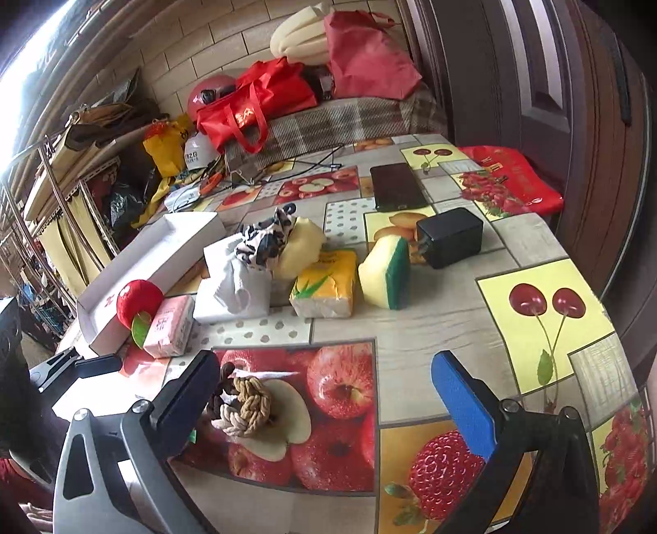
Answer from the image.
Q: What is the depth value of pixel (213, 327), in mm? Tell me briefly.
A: 254 mm from the camera.
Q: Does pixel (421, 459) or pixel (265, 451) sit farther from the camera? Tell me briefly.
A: Pixel (265, 451) is more distant.
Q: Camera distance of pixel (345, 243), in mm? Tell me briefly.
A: Around 304 mm.
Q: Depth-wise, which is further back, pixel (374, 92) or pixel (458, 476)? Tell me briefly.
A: It would be pixel (374, 92).
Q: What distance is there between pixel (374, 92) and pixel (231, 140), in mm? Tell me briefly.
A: Straight line: 481 mm.
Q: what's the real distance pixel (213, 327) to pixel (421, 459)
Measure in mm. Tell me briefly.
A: The distance is about 233 mm.
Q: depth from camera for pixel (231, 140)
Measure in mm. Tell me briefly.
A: 716 mm.
